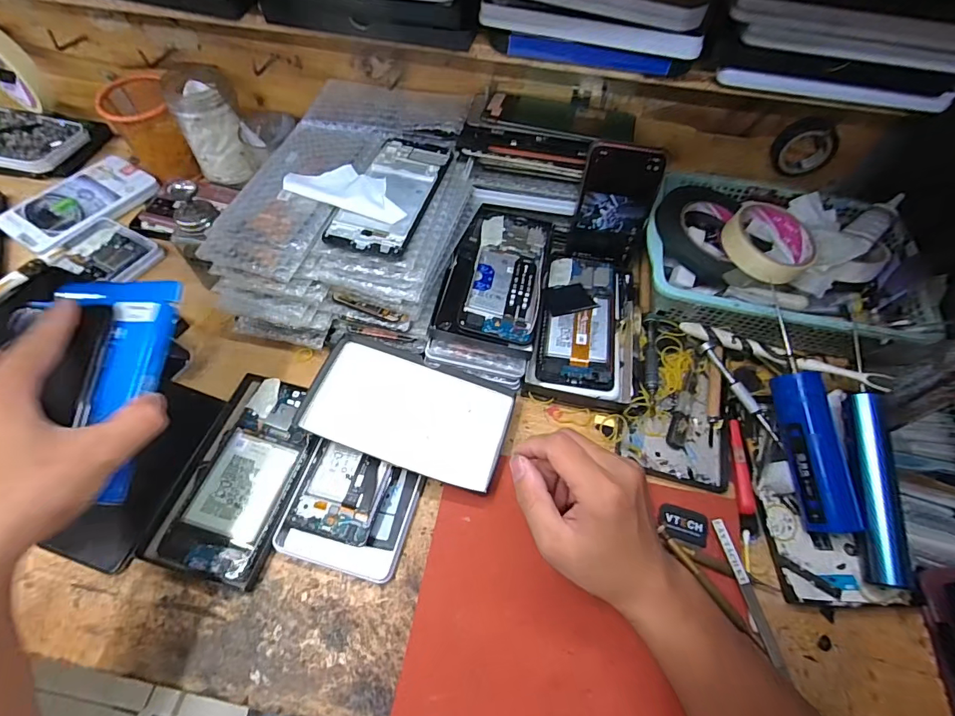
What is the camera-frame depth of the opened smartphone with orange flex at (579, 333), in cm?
45.9
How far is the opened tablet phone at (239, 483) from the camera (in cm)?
38.4
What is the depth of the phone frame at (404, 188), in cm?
40.8
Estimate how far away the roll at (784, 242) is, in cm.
45.3
